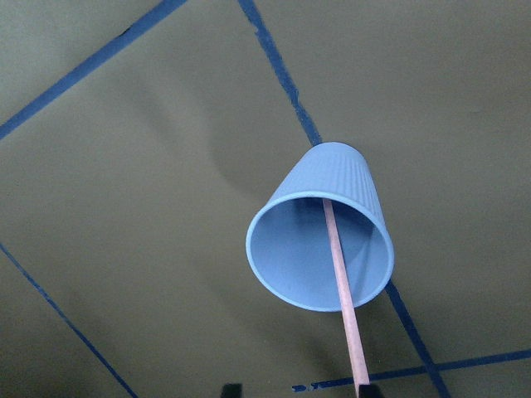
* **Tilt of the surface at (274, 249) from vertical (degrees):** 12
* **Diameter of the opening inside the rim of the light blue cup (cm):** 8
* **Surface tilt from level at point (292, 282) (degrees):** 85
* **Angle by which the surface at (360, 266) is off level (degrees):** 84
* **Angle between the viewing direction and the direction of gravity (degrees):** 32
